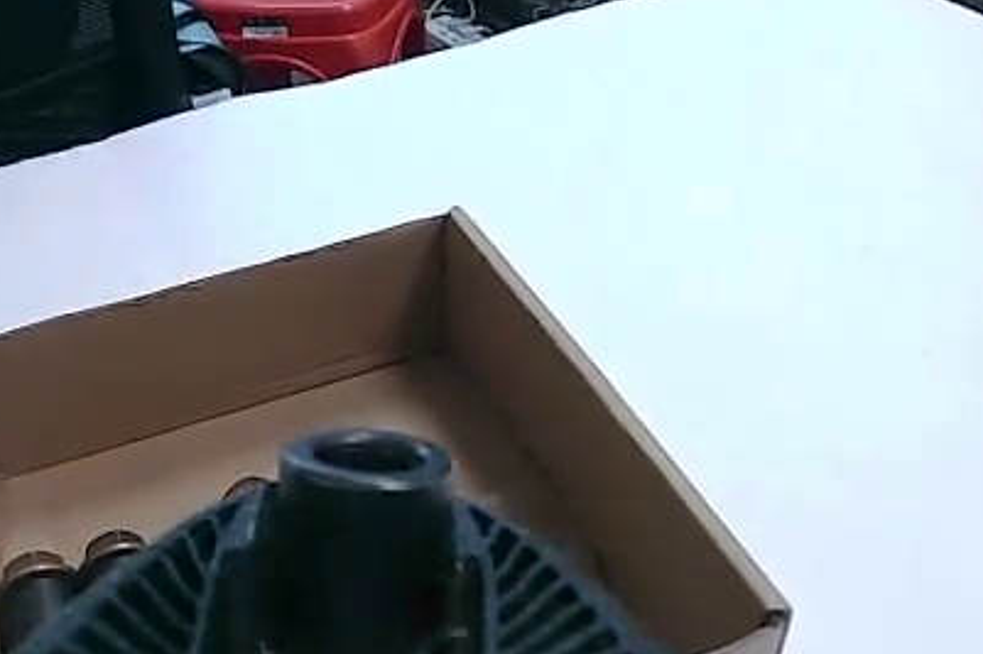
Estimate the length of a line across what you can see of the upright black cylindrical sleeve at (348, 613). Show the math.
True size ≈ 2.3 cm
Edge pixels: (258, 613), (457, 613)
Size in pixels = 457 - 258 = 199 px
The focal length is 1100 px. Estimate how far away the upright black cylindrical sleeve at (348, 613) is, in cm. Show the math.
Distance = focal length · true size / size in pixels = 1100 · 2.3 / 199 = 12.7 cm
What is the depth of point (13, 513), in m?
0.299
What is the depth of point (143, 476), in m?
0.305
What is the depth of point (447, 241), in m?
0.311
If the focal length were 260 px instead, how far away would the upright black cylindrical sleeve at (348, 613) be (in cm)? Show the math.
Distance = focal length · true size / size in pixels = 260 · 2.3 / 199 = 3.0 cm
